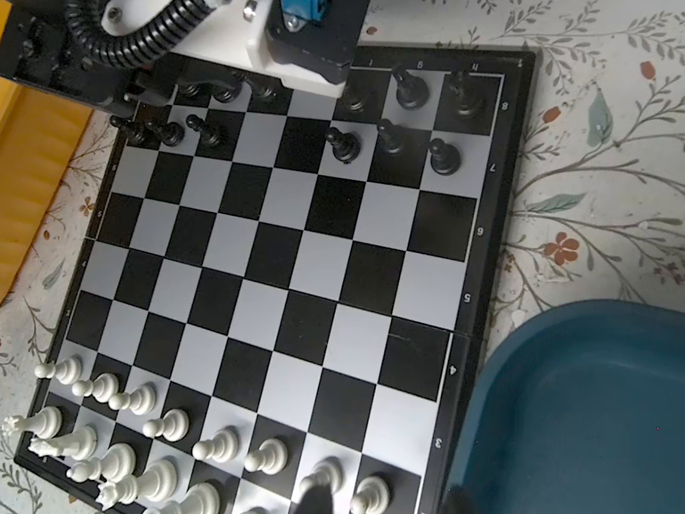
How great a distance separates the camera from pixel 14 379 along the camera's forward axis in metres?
0.397

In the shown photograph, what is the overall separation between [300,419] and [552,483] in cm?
12.6

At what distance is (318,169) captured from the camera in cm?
29.7

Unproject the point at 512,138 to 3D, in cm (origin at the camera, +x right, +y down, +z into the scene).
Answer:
(8.8, -5.7, 25.1)

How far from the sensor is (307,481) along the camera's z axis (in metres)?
0.259

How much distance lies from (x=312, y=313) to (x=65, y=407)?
182 millimetres

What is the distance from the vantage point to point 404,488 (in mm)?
245

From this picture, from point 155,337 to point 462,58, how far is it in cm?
23.8

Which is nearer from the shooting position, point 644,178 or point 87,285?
point 644,178

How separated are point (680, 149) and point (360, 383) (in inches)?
7.50

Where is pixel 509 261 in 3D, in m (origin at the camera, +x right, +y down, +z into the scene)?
(0.087, 0.002, 0.256)

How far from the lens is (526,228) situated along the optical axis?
0.837ft

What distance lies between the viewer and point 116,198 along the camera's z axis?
1.192 feet

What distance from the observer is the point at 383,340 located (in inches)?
10.33

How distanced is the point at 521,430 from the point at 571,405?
0.025 meters

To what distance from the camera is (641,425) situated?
0.215 meters

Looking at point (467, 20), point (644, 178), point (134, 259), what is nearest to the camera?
point (644, 178)

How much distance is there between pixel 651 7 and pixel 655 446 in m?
0.202

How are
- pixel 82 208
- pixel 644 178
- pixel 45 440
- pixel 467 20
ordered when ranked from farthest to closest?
pixel 82 208, pixel 45 440, pixel 467 20, pixel 644 178

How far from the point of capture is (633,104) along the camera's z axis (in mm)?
241

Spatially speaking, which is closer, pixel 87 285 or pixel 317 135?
pixel 317 135

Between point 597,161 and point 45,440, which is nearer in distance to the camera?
point 597,161

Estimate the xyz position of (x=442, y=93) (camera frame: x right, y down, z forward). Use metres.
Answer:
(0.056, -0.084, 0.271)
